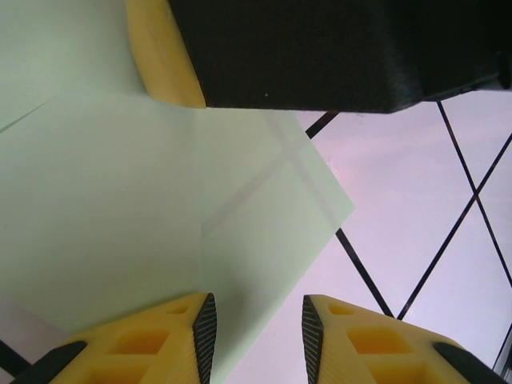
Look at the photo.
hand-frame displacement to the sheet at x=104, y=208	Left 42 mm / up 31 mm / forward 6 mm
